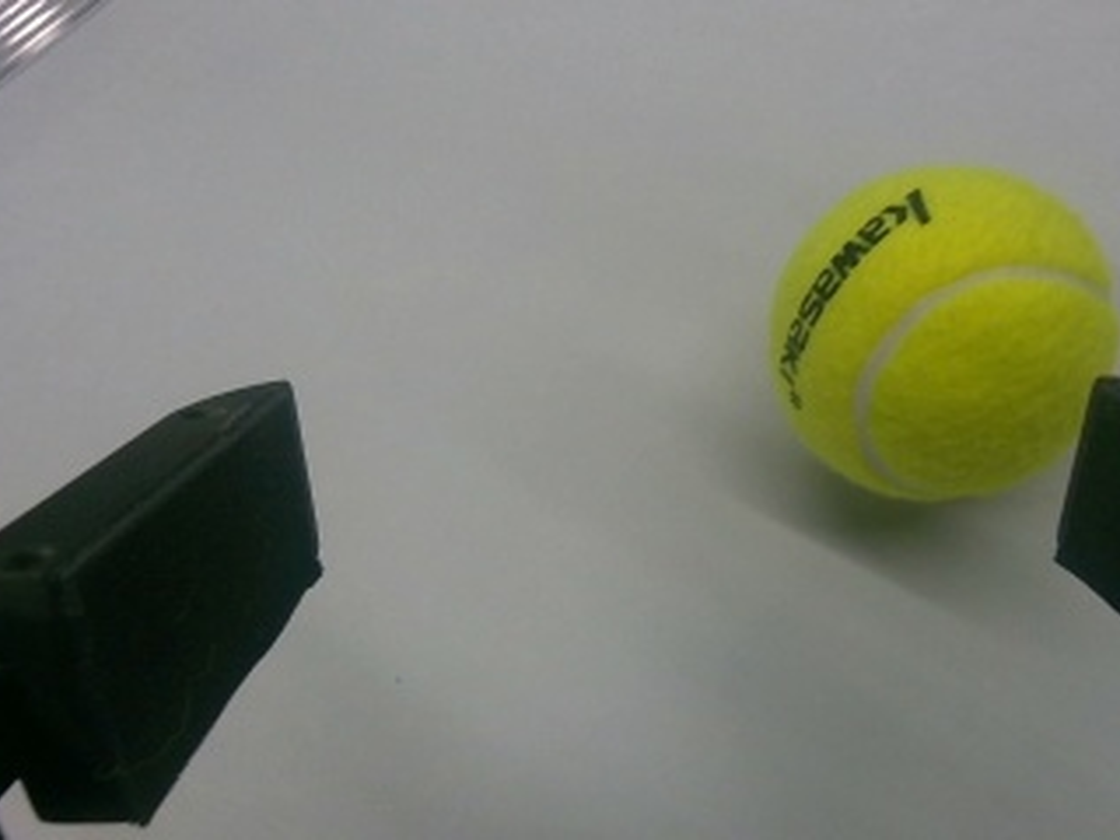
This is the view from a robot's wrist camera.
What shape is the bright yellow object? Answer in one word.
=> Round
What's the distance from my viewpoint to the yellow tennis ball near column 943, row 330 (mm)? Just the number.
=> 125
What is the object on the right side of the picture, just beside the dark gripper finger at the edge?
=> It is a tennis ball with dark lettering on it.
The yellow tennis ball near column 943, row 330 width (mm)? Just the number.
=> 60
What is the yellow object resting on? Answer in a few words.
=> A plain pale grey surface
